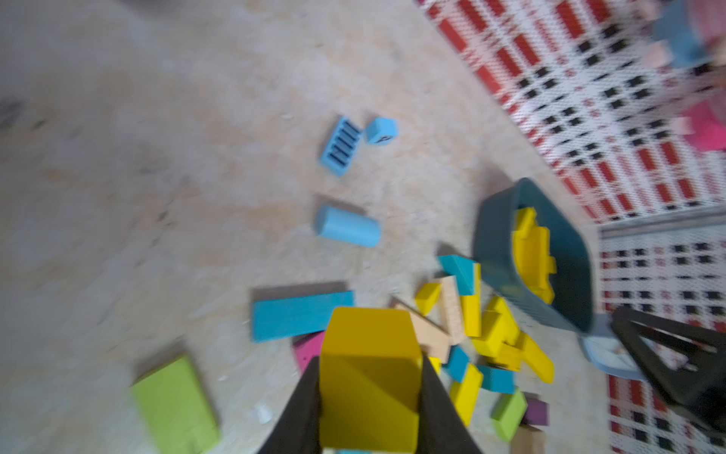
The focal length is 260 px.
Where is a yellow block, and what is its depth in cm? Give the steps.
Position in the image: (371, 360)
Edges: (320, 377), (420, 381)
Size in pixels = sqrt((420 - 320)^2 + (381 - 377)^2) = 100 px
Physical size: about 3.0 cm
Distance = focal length * physical size / size in pixels = 260 * 3.0 / 100 = 7.8 cm
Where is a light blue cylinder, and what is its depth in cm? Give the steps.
Position in the image: (338, 224)
Edges: (344, 241), (352, 213)
Size in pixels = sqrt((352 - 344)^2 + (241 - 213)^2) = 29 px
Physical size: about 2.6 cm
Distance = focal length * physical size / size in pixels = 260 * 2.6 / 29 = 23.3 cm
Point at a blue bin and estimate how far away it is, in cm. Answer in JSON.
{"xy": [571, 263], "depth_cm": 46.6}
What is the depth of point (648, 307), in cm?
61.4
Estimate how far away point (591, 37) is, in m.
0.426
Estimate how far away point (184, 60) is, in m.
0.215
